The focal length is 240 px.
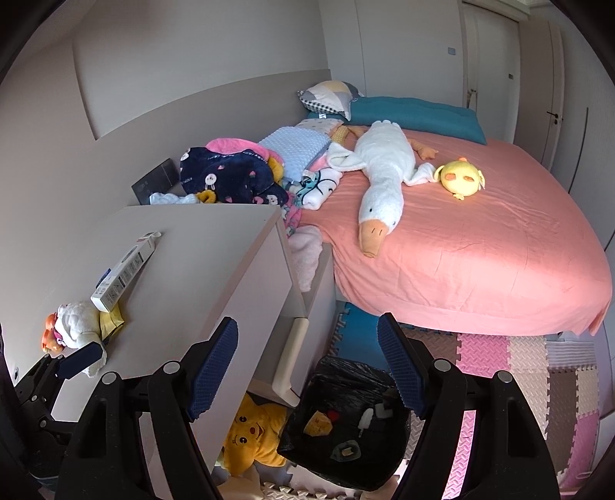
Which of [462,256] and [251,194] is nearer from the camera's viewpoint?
[251,194]

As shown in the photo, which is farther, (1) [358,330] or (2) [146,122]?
(1) [358,330]

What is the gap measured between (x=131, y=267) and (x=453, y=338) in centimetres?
111.8

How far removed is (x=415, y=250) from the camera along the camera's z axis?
0.676 meters

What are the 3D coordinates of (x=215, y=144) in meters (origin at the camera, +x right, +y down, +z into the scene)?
(-0.285, -0.352, 0.628)

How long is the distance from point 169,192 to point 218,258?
529 mm

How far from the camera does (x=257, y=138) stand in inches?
42.42

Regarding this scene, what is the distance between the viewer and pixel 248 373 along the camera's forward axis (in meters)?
0.331

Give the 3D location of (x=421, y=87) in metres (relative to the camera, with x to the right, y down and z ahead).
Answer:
(1.274, -1.919, 1.899)

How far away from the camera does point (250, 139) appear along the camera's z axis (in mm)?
1029

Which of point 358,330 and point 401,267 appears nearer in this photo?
point 401,267

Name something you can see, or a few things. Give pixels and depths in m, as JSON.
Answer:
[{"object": "black-lined trash bin", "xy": [346, 423], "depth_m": 0.678}]

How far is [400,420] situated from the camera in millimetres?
576

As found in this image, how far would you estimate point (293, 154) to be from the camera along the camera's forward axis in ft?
2.684

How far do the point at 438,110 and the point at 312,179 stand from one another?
136.8cm

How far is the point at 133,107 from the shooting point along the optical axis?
432 mm

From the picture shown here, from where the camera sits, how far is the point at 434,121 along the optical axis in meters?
1.315

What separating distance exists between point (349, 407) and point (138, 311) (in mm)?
762
